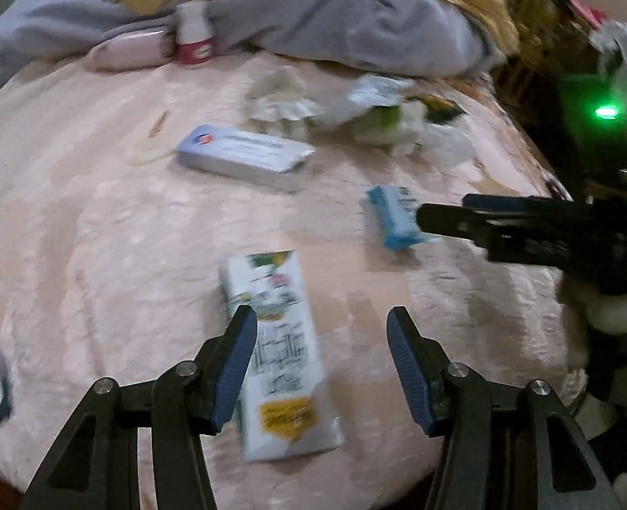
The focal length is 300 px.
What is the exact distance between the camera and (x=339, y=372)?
17.7 centimetres

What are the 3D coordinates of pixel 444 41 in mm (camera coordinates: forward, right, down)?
(293, 177, -288)

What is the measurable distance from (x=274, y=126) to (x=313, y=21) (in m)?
0.193

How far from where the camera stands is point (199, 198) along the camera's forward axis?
0.795ft

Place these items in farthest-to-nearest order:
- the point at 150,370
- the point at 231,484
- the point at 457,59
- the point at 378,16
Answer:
the point at 457,59 → the point at 378,16 → the point at 150,370 → the point at 231,484

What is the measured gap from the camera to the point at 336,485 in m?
0.138

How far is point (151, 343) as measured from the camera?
16.9cm

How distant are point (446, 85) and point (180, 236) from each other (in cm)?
43.2

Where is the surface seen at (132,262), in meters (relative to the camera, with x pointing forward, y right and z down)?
(0.200, -0.142, 0.007)

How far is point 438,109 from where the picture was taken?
320 millimetres

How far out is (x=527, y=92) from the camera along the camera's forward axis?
0.874m

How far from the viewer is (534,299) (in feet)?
0.691

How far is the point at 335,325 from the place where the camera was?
0.643 ft

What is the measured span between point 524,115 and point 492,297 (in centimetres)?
131.0

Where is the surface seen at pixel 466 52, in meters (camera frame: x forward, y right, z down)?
(0.327, 0.234, -0.308)

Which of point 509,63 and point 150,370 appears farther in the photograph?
point 509,63

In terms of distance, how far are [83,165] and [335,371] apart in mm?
305

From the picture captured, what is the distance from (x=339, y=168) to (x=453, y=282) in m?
0.153

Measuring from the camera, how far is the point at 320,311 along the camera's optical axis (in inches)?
7.92

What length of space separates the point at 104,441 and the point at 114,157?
0.979ft

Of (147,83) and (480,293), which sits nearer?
(480,293)

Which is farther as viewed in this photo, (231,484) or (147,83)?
(147,83)

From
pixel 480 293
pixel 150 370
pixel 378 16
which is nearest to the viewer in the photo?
pixel 150 370
